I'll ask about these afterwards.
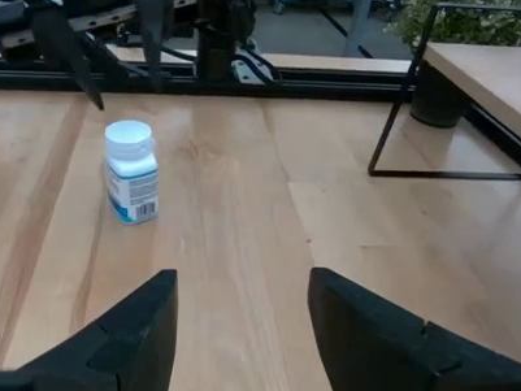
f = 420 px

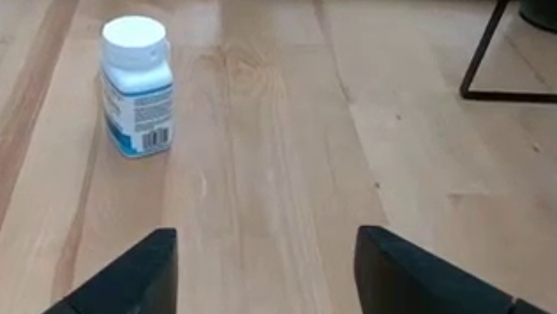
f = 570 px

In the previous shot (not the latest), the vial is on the left.
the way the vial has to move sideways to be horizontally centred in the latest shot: right.
